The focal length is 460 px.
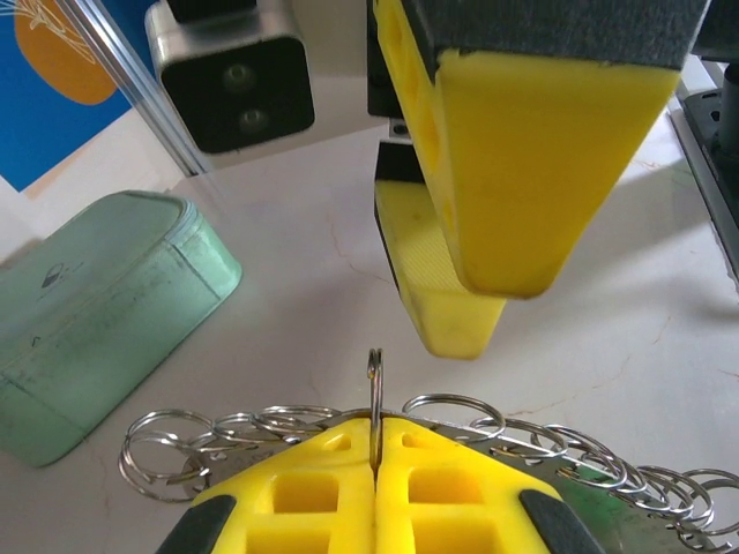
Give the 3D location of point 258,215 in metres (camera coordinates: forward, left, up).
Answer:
(0.562, 0.139, 0.076)

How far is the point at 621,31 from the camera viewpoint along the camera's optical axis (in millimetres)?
62

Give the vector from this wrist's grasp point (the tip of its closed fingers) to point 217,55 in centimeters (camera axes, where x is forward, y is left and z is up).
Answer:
(2.6, 4.2, 9.3)

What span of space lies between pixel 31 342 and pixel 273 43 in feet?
1.126

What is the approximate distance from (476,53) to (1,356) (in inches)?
16.57

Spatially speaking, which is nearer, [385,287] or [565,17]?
[565,17]

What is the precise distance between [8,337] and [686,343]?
1.577 ft

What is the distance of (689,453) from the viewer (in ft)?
0.670

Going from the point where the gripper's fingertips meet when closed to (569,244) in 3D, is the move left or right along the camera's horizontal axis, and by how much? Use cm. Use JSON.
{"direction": "right", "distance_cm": 3.0}

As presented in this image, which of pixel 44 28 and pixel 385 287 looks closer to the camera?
pixel 385 287

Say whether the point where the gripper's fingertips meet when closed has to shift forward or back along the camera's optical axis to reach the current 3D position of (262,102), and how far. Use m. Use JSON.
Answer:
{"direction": "forward", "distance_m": 0.044}

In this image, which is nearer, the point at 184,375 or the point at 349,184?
the point at 184,375

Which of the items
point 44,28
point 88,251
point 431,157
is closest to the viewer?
point 431,157

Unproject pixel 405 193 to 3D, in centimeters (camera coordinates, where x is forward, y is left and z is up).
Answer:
(14.4, -1.1, 2.6)

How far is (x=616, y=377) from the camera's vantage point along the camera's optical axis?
242 millimetres

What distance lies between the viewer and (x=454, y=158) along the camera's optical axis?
2.66 inches

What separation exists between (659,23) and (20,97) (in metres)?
0.783

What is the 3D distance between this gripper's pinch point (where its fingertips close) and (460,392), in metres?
0.190

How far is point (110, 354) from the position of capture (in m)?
0.375

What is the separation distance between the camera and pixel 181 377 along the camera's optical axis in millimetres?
386

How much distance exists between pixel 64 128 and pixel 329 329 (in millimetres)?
576

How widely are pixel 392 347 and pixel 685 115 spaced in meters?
0.319

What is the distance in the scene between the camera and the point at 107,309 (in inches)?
14.49

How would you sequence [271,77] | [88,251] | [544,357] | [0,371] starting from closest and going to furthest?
[271,77] < [544,357] < [0,371] < [88,251]

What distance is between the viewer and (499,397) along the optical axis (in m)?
0.260

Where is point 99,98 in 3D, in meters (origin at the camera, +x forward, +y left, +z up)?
(0.715, 0.430, 0.283)

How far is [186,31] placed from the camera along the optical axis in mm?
119
